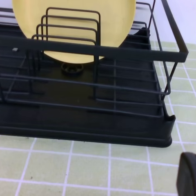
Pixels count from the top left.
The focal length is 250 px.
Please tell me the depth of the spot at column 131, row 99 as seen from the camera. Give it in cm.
40

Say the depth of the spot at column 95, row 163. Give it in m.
0.31

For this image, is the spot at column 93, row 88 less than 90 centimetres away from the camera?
yes

